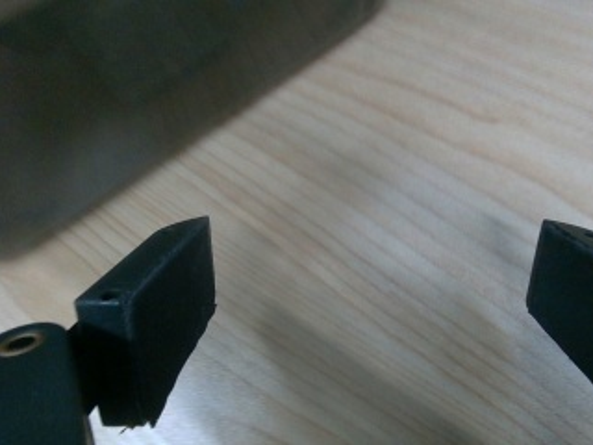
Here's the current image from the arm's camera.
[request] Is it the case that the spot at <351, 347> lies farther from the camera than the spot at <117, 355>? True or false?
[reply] True
